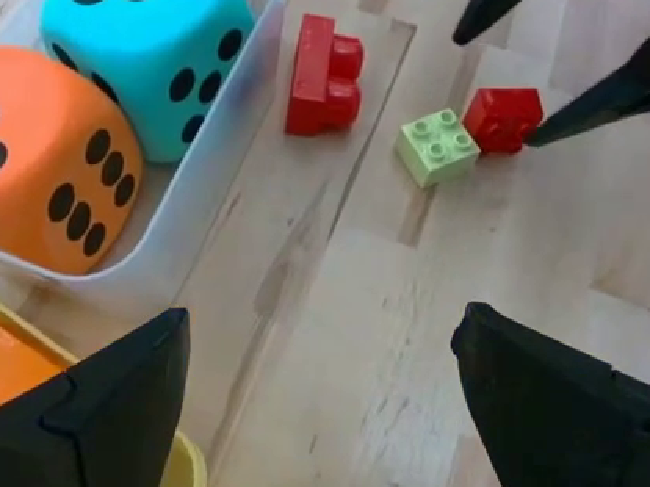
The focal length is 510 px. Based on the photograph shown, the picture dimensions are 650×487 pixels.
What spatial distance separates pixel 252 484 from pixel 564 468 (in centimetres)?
17.4

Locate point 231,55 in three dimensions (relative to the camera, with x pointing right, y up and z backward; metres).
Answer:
(-0.046, 0.092, -0.243)

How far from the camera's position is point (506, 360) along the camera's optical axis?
8.8 cm

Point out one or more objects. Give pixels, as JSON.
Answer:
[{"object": "clear tray", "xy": [224, 124]}]

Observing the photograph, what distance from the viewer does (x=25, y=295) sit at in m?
0.244

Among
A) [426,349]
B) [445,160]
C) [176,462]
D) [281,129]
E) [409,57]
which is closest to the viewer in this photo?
[176,462]

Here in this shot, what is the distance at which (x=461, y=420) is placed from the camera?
0.779ft

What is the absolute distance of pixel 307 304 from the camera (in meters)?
0.255

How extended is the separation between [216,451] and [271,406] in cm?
3.1

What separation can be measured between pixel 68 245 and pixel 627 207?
0.943ft

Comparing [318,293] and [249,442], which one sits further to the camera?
[318,293]

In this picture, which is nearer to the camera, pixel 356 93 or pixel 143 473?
pixel 143 473

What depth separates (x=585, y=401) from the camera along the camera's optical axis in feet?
0.232

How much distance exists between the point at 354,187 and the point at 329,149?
0.028 meters

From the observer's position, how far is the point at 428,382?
0.243m

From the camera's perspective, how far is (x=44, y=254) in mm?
197

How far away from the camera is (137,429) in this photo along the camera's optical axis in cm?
7.5

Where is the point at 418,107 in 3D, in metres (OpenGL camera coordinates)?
(0.056, 0.082, -0.311)
